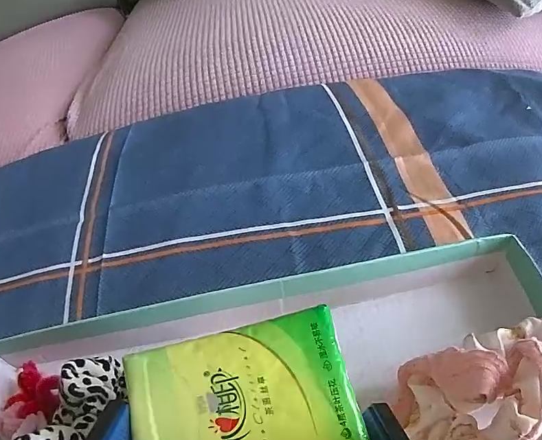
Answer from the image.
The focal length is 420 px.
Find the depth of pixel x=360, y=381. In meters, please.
Close to 0.180 meters.
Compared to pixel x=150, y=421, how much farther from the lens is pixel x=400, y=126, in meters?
The gap is 0.200 meters.
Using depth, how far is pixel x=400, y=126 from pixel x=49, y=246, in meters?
About 0.266 meters apart.
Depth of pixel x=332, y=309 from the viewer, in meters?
0.204 meters.
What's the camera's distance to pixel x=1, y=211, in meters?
The depth is 0.305 meters.
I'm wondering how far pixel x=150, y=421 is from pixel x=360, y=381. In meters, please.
The distance is about 0.111 meters.
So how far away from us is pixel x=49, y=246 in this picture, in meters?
0.268 meters from the camera.
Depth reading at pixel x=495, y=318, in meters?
The depth is 0.189 meters.
